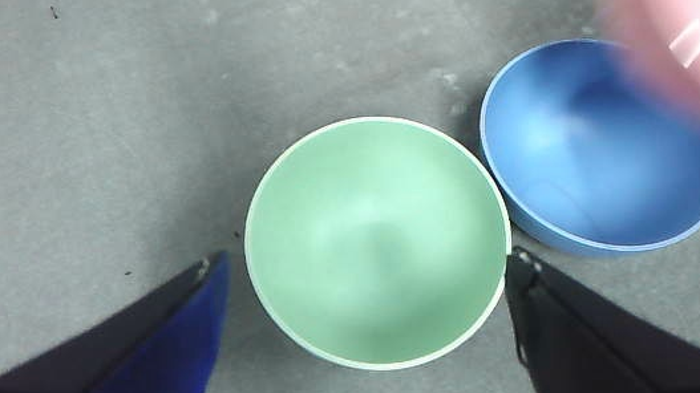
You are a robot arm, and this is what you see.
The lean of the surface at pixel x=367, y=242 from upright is 83 deg.
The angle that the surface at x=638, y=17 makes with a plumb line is 1 deg.
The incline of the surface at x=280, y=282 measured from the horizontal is 63 deg.
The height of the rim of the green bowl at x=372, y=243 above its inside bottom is 3 in.
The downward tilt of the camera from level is 65 deg.
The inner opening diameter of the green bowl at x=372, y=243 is 6 in.
